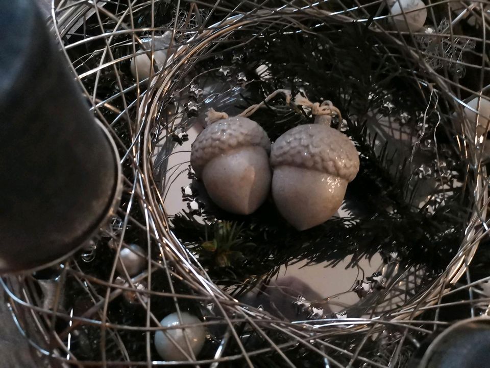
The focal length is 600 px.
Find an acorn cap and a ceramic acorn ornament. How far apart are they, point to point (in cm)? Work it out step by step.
Acorn cap: at (316, 151), depth ≈ 24.1 cm
Ceramic acorn ornament: at (312, 168), depth ≈ 24.2 cm
Gap in the image plane ≈ 0.7 cm
Depth gap = 24.2 - 24.1 = 0.1 cm
Distance = sqrt(gap in the image plane^2 + depth gap^2) = sqrt(0.7^2 + 0.1^2) = 0.7 cm
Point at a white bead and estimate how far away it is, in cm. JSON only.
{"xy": [179, 337], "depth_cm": 22.3}
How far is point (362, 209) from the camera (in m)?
0.278
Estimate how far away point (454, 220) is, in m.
0.260
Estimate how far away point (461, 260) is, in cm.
24.0
